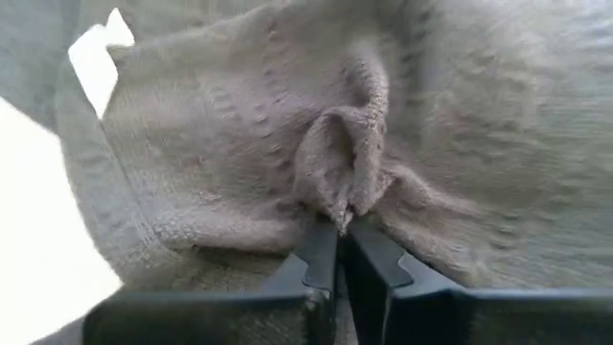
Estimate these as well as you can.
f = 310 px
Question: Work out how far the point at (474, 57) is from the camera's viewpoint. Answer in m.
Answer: 0.120 m

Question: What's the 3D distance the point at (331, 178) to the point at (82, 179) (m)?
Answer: 0.092 m

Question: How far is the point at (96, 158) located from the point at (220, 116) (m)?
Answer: 0.049 m

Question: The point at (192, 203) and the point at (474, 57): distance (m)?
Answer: 0.121 m

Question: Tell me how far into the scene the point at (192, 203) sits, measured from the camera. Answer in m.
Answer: 0.113 m

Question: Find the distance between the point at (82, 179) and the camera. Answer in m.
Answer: 0.113 m

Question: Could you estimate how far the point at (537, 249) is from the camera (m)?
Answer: 0.107 m

